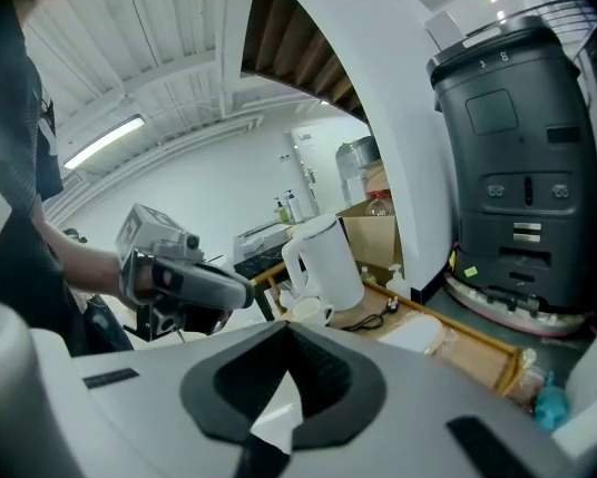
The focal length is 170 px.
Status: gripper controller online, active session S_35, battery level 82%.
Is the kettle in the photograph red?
No, the kettle is white.
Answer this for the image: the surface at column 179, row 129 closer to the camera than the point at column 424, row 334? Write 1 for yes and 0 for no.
0
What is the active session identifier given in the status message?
The active session identifier is S_35.
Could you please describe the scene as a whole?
The scene is a white-walled room with a ribbed ceiling and a bright elongated light, viewed through a strongly distorting lens. A white kettle and a black cord rest on a wooden-edged tray near the centre, with bottles and a cardboard box behind them. A person wearing dark clothing is partly visible on the left, and a tall dark machine stands on the right.
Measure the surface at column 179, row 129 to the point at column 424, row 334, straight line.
3.7 m
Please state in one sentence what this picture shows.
The picture shows a wide-angle view of an indoor workspace with a white kettle on a wooden tray, a large dark machine to the right, and a person's arm beside a mechanical device on the left.
